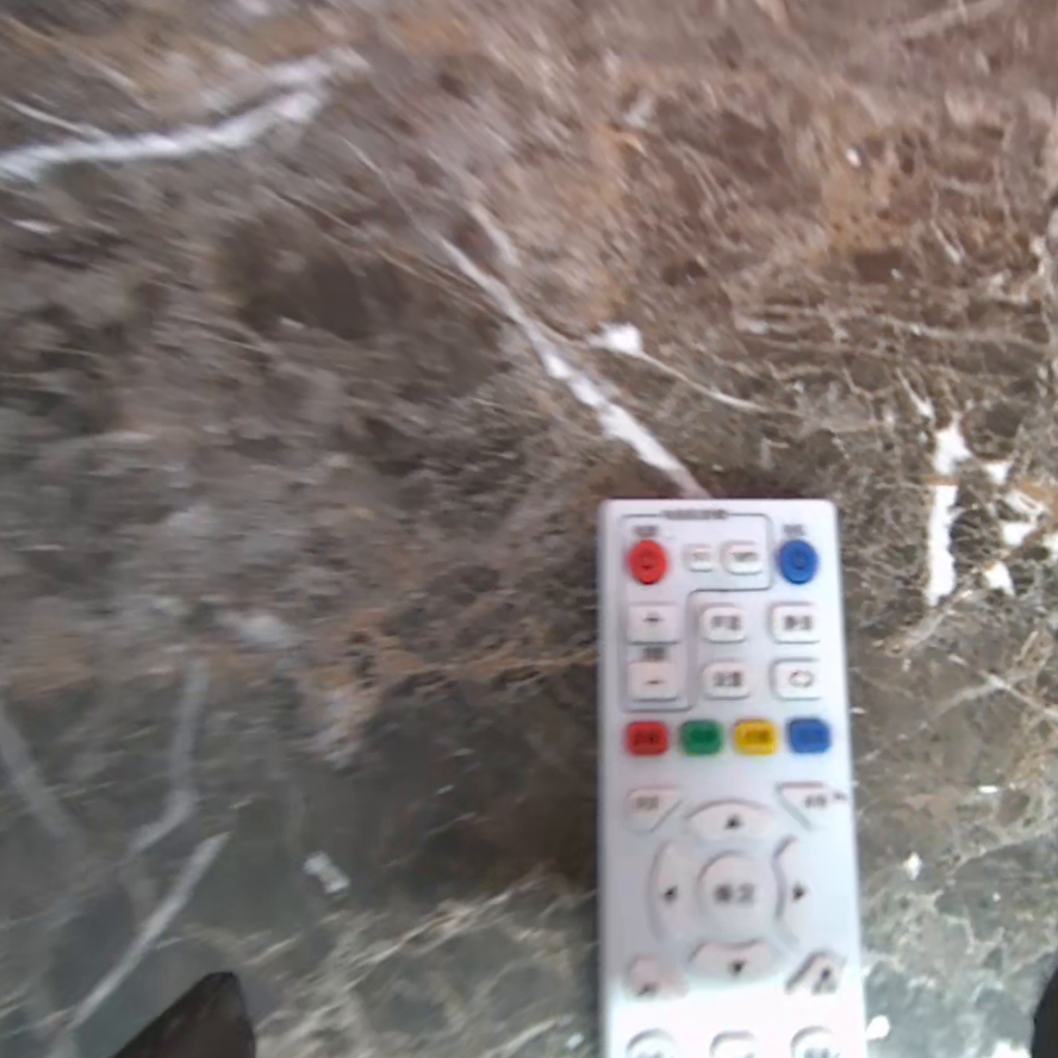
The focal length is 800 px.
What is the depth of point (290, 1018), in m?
0.163
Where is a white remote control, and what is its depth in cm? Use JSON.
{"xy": [733, 940], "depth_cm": 15.2}
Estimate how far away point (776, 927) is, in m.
0.153
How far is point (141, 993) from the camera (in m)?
0.162
